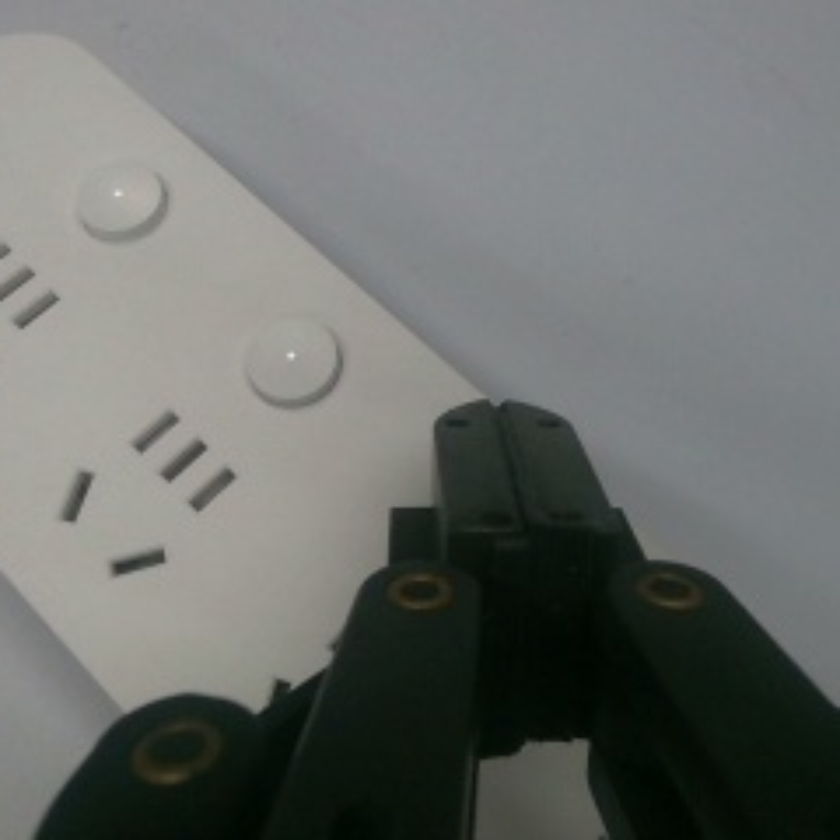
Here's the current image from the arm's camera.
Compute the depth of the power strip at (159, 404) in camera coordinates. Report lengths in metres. 0.114 metres
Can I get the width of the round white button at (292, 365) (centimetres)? 1.4 centimetres
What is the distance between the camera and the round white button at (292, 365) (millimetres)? 115 millimetres
